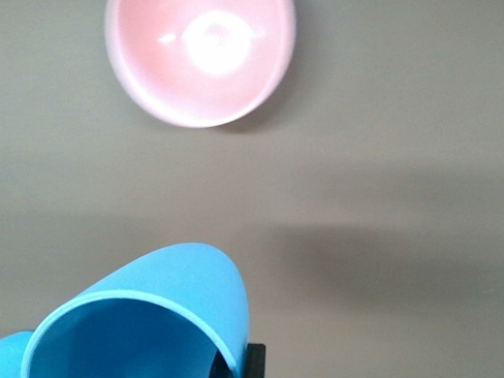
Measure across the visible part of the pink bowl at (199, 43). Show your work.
Physical size ≈ 13.9 cm
Edges: (107, 50), (291, 50)
Size in the image = 291 - 107 = 184 px
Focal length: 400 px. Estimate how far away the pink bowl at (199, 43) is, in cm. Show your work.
Depth = focal length * physical size / size in the image = 400 * 13.9 / 184 = 30.2 cm
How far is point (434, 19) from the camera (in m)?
0.318
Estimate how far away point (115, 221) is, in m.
0.392
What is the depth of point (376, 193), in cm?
35.8
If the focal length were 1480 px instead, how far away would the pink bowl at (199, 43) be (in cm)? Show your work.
Depth = focal length * physical size / size in the image = 1480 * 13.9 / 184 = 111.8 cm
